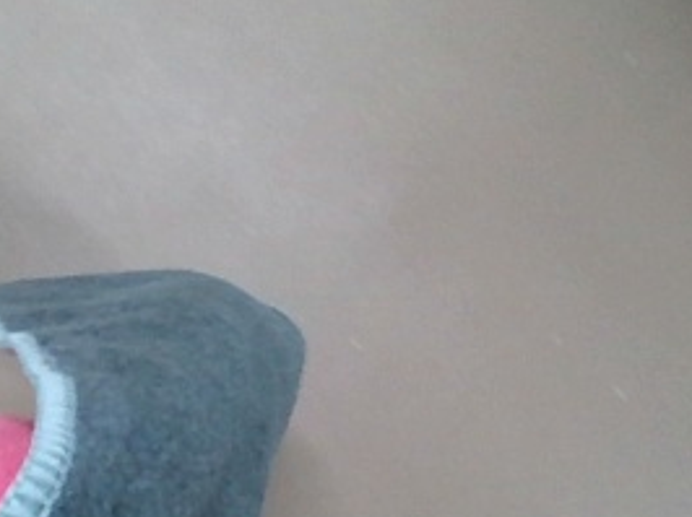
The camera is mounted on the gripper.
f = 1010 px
<question>Give the depth of the cloth located at (133, 463) relative to the camera.</question>
<answer>The image puts the cloth located at (133, 463) at a depth of 189 millimeters.</answer>
<question>If I'm looking through this camera, how far away is point (537, 315)?</question>
<answer>Point (537, 315) is at a depth of 514 millimeters.</answer>
<question>From the camera, how far is point (48, 487)?</question>
<answer>Point (48, 487) appears at a camera distance of 178 millimeters.</answer>
<question>So which is further, point (362, 463) or point (110, 468)?</question>
<answer>When point (362, 463) and point (110, 468) are compared by camera distance, the farther is point (362, 463).</answer>
<question>Distance of point (362, 463) relative to the cloth located at (133, 463)?</question>
<answer>Going straight from the cloth located at (133, 463) to point (362, 463) covers 312 millimeters.</answer>
